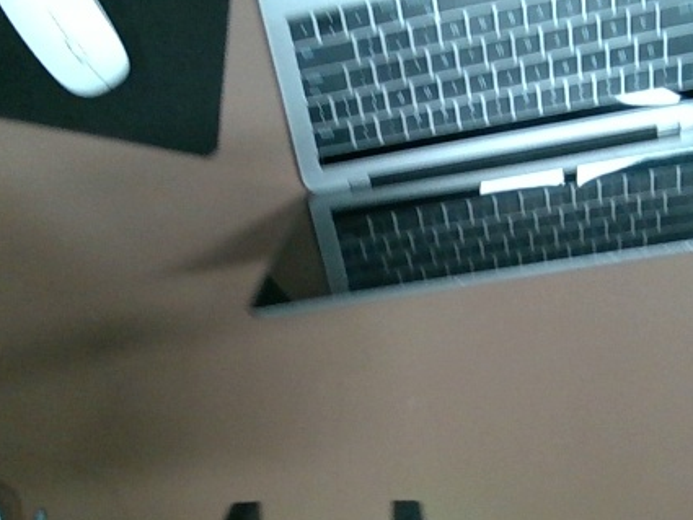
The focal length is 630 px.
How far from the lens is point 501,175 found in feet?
1.458

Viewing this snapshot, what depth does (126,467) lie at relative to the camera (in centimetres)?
59.6

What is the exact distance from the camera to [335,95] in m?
0.447

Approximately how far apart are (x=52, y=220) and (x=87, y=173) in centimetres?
5.2

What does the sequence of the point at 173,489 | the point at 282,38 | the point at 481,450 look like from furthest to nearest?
the point at 173,489, the point at 481,450, the point at 282,38

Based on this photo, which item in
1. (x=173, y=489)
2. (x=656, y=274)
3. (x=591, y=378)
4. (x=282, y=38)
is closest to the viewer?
(x=282, y=38)

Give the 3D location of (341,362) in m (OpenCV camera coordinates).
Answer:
(-0.004, 0.088, 0.536)

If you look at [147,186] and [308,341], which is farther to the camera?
[308,341]

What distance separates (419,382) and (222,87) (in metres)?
0.284

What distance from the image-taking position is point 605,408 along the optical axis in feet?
1.755

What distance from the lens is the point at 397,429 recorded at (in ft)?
1.831

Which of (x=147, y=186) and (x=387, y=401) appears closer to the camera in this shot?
(x=147, y=186)

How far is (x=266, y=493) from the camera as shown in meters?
0.597

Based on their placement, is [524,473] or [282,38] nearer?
[282,38]

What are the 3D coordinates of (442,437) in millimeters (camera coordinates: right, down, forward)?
(87, 160, 559)

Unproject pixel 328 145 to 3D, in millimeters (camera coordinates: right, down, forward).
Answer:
(-12, -81, 461)

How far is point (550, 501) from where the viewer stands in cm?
57.9

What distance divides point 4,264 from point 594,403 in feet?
1.668

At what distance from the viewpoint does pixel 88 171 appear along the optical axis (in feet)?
1.593

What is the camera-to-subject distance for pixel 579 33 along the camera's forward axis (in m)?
0.422

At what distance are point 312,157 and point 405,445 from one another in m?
0.274

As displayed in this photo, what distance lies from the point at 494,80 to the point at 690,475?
40.3 centimetres

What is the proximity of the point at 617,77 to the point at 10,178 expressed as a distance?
0.449m
